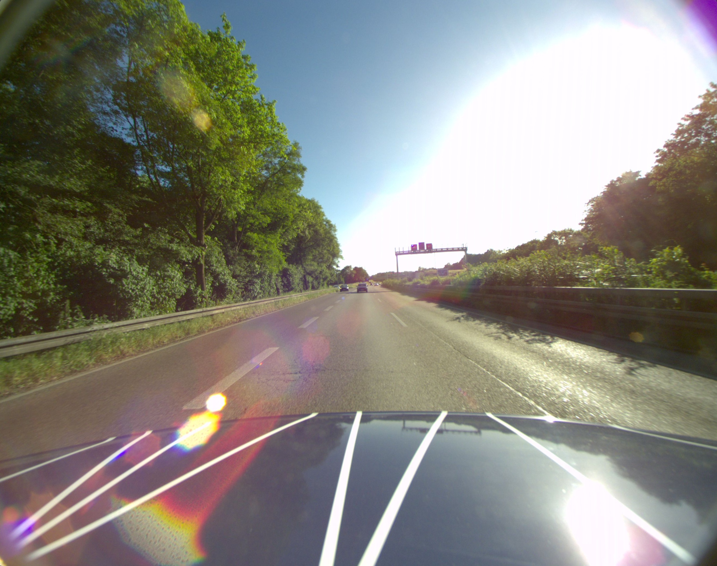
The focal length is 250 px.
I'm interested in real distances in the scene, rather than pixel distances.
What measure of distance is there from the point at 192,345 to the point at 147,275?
512 centimetres

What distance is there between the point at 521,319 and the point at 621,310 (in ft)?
10.5

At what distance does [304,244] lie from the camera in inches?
1585

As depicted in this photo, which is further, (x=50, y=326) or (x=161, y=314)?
(x=161, y=314)

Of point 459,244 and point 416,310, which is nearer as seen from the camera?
point 416,310

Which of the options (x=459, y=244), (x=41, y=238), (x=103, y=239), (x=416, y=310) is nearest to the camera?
(x=41, y=238)

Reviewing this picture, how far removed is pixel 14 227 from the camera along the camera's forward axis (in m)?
8.94

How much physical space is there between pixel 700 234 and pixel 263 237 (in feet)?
142

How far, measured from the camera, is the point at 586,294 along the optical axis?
7.24 metres

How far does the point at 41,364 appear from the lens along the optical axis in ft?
15.8

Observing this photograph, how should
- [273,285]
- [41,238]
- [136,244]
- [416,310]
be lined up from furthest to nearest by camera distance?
[273,285] → [416,310] → [136,244] → [41,238]

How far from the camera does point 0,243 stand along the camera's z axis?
686 cm

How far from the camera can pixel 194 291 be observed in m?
12.8

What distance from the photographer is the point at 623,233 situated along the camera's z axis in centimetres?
3885

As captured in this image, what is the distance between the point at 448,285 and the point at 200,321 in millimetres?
17443

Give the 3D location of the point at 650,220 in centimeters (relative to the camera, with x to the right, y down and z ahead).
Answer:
(3772, -853, 3272)

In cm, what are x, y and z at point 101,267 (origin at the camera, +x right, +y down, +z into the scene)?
(-877, -63, 853)

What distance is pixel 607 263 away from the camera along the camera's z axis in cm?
855

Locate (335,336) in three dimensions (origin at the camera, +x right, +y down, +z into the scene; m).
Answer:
(-0.80, 1.62, 8.08)

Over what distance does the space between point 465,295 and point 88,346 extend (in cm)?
1598

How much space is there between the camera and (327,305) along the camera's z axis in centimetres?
1932

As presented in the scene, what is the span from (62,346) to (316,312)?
10.4m
